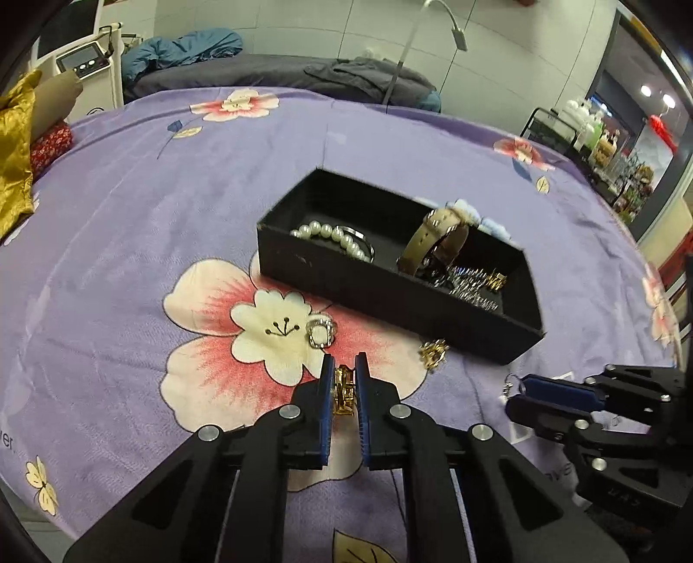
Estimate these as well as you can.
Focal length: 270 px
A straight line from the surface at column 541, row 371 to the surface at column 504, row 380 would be 40 millimeters long.
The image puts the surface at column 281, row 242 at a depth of 150 millimeters.
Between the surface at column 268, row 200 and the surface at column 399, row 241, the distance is 122 millimeters.
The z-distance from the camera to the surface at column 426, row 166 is 332 millimeters.
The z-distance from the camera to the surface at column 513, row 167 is 399 millimeters.
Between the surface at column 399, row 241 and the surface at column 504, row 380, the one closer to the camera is the surface at column 504, row 380.
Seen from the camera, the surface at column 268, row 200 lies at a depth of 225 millimeters.
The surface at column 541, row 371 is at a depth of 162 millimeters.
